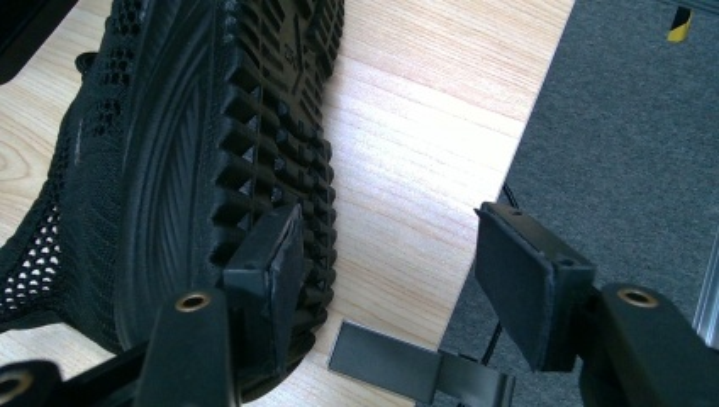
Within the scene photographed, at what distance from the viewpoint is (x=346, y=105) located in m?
0.193

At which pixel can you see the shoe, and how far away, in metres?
[170, 170], 0.095 metres

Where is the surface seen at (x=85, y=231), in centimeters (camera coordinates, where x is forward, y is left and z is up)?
(10.9, 8.2, -0.8)

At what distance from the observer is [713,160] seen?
0.872 metres

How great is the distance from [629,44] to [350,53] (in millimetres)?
1105

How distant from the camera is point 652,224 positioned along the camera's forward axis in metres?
0.836

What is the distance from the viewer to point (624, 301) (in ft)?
0.207

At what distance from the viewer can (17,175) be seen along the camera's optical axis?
7.36 inches

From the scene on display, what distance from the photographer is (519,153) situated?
0.897 m

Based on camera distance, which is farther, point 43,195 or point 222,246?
point 43,195

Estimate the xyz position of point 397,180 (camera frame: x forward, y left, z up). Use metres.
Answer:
(0.181, -0.019, 0.011)

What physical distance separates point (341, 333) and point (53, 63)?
0.714 ft

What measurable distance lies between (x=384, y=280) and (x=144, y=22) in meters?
0.131

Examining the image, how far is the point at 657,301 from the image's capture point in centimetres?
6.3

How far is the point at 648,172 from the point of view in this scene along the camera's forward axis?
870mm

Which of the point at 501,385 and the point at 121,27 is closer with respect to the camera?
the point at 121,27

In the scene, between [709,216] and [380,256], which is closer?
[380,256]

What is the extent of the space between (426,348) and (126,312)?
11.5 centimetres
